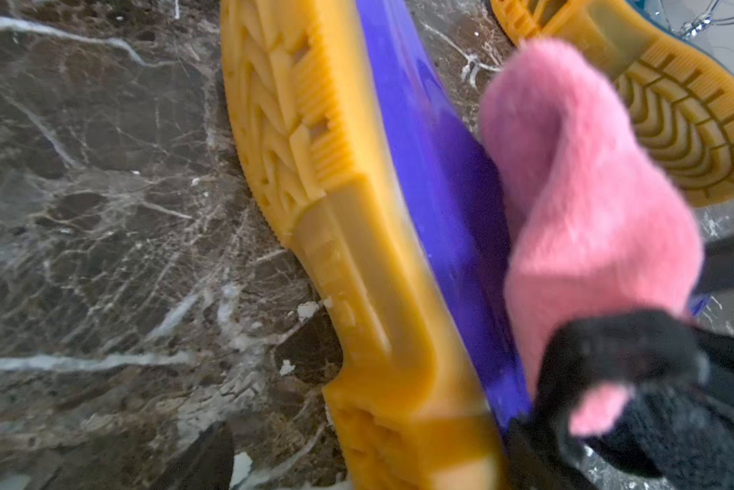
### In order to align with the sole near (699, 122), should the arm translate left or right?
Right

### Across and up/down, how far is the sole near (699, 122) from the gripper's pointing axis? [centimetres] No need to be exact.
Right 23 centimetres, up 6 centimetres

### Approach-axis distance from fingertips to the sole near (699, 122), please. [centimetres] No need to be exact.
About 17 centimetres

